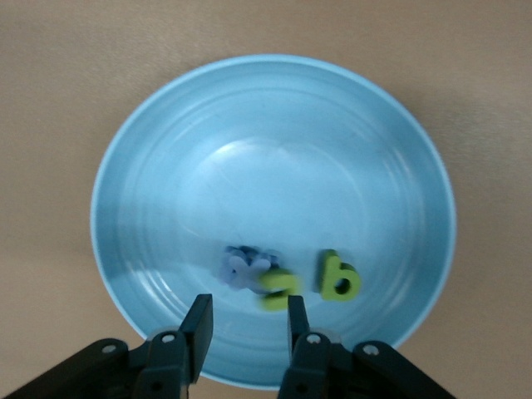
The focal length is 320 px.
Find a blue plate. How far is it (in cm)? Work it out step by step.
Location: (283, 154)
Edges: (101, 274), (439, 158)
Size in pixels = √((439 − 101)² + (274 − 158)²) = 357 px
Actual size ≈ 19.2 cm
Distance from the camera = focal length × actual size ÷ size in pixels = 320 × 19.2 ÷ 357 = 17.2 cm
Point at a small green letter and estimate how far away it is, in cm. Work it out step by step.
Location: (341, 284)
Edges: (321, 274), (359, 277)
Size in pixels = √((359 − 321)² + (277 − 274)²) = 38 px
Actual size ≈ 2.3 cm
Distance from the camera = focal length × actual size ÷ size in pixels = 320 × 2.3 ÷ 38 = 19.4 cm
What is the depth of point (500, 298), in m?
0.212
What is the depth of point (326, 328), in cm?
21.0
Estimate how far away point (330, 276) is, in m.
0.196
